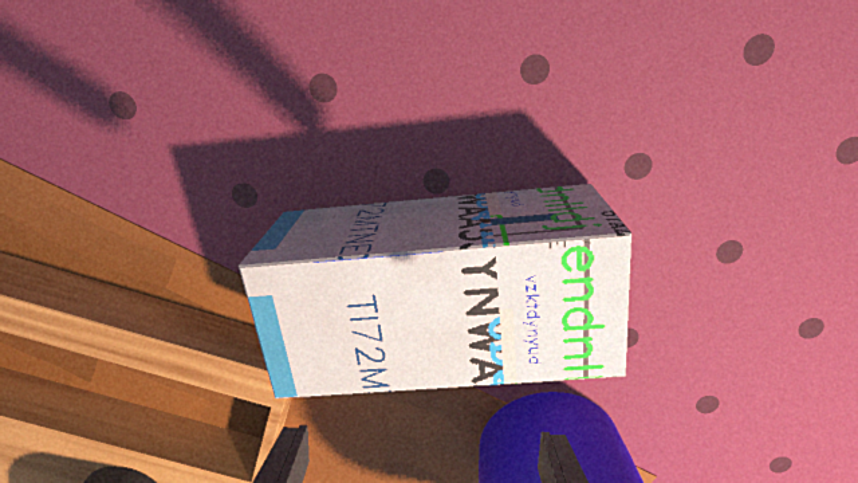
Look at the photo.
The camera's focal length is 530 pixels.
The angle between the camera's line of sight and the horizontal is 67 deg.
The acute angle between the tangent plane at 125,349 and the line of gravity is 90 deg.
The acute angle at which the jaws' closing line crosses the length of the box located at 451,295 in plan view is 8 deg.
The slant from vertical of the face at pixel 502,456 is 3 deg.
